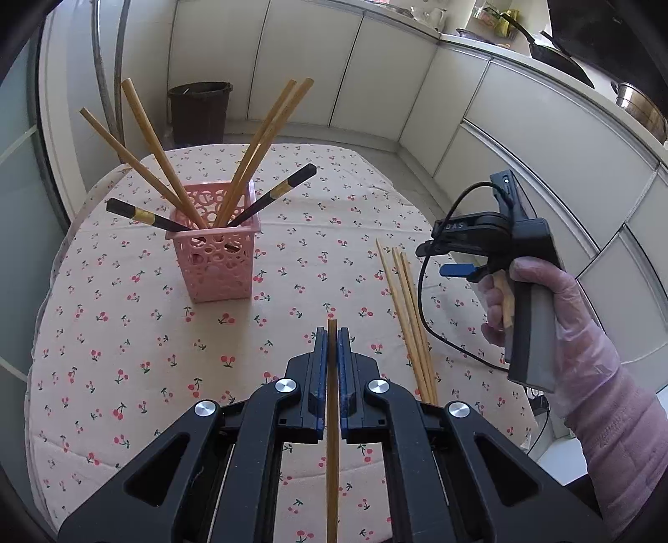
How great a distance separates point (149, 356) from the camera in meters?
0.19

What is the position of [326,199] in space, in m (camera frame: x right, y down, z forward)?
(-0.012, -0.116, 0.395)

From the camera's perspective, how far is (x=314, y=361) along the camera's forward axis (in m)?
0.09

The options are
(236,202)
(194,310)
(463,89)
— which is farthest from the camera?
(463,89)

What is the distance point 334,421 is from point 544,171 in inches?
32.94

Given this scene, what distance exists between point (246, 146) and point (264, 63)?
72.4 cm

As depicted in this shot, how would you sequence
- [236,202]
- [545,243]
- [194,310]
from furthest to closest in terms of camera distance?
[194,310], [236,202], [545,243]

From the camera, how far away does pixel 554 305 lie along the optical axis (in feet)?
0.49

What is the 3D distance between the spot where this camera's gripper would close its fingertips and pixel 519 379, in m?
0.14

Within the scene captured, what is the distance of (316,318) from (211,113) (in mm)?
865

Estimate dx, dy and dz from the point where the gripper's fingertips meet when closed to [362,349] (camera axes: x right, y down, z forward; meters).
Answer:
(0.029, 0.044, 0.127)

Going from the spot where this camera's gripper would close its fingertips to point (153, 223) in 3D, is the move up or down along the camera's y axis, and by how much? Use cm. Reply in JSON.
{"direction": "up", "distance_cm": 6.8}

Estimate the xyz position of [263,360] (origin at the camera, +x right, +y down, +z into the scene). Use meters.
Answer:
(-0.066, 0.082, 0.224)

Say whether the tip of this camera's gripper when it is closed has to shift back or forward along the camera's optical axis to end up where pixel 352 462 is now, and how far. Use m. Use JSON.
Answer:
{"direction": "forward", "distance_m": 0.049}

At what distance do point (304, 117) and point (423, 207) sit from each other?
693 mm

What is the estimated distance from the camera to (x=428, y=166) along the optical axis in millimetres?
1058

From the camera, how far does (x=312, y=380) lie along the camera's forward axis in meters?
0.08

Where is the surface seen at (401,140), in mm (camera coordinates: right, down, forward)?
(366, -721, 1236)

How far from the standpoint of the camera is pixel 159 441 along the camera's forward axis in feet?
0.14

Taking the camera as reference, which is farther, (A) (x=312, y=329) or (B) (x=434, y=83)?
(B) (x=434, y=83)

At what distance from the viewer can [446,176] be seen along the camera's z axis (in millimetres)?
958

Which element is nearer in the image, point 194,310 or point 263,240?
point 194,310

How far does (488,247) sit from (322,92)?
1.13 metres

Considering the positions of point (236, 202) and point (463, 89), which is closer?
point (236, 202)

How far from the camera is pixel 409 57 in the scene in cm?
85.6

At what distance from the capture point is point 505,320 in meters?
0.18

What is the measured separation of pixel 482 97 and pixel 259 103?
942mm
